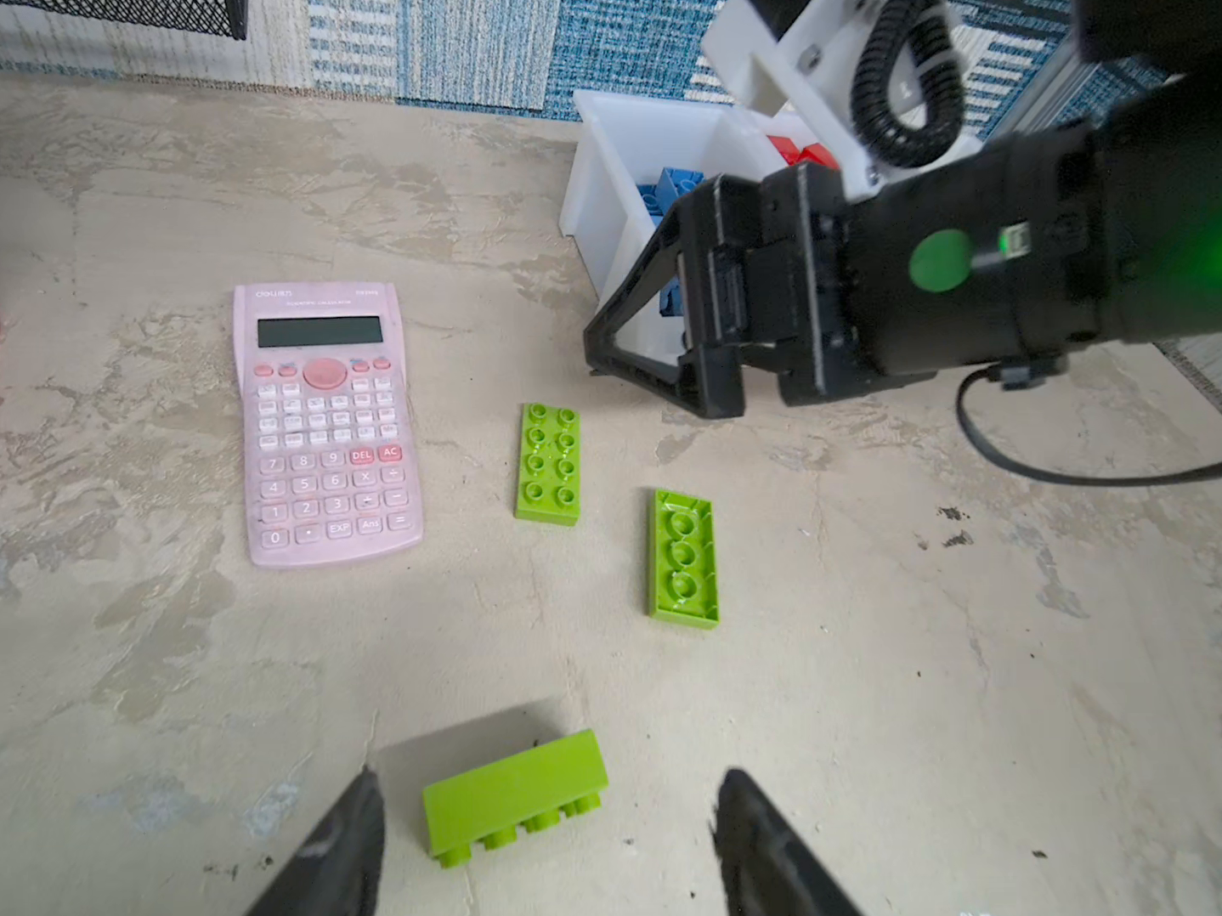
Which way should the pink calculator be pushed to move it toward the middle of the photo, right or left? Right
Suppose someone exchanges the positions of the pink calculator and the lime green lego near (544, 784); where would the lime green lego near (544, 784) sit relative to the pink calculator in the photo, right or left? Left
A caption banner slides in from one edge of the photo. From which edge, bottom or top, must it come to cover the lime green lego near (544, 784) before the pink calculator? Bottom
